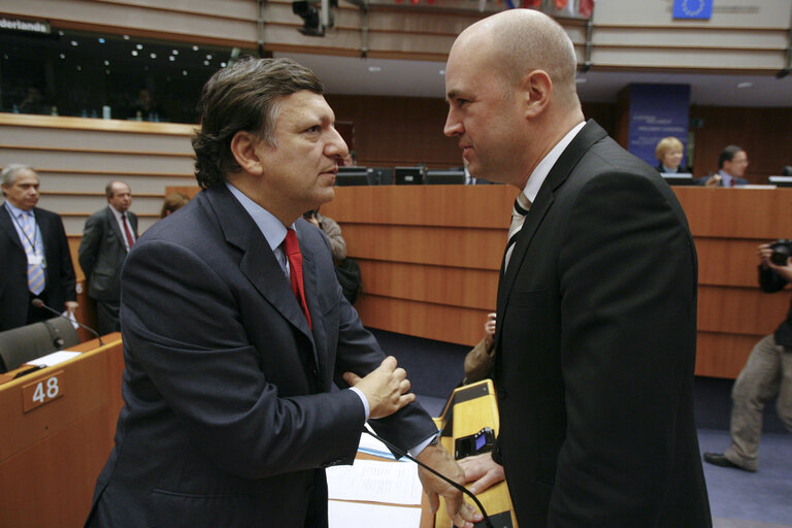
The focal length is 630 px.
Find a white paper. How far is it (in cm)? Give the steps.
Pixel: (375, 482)
Edge pixels: (327, 480), (420, 484)
Span in pixels = sqrt((420 - 327)^2 + (484 - 480)^2) = 93 px
Actual span: about 24.3 cm
Distance from the camera = focal length * actual span / span in pixels = 630 * 24.3 / 93 = 164.6 cm
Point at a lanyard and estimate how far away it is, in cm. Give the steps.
Pixel: (23, 230)
Edge pixels: (6, 205), (37, 254)
Span in pixels = sqrt((37 - 6)^2 + (254 - 205)^2) = 58 px
Actual span: about 29.4 cm
Distance from the camera = focal length * actual span / span in pixels = 630 * 29.4 / 58 = 319.3 cm
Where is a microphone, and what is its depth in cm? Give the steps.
Pixel: (42, 305)
Edge pixels: (31, 300), (103, 343)
Span in pixels = sqrt((103 - 31)^2 + (343 - 300)^2) = 84 px
Actual span: about 35.6 cm
Distance from the camera = focal length * actual span / span in pixels = 630 * 35.6 / 84 = 267.0 cm
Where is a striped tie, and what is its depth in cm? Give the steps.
Pixel: (32, 253)
Edge pixels: (26, 215), (37, 294)
Span in pixels = sqrt((37 - 26)^2 + (294 - 215)^2) = 80 px
Actual span: about 40.8 cm
Distance from the camera = focal length * actual span / span in pixels = 630 * 40.8 / 80 = 321.3 cm
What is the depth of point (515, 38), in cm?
124.0
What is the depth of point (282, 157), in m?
1.310
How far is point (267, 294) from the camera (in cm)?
127.2
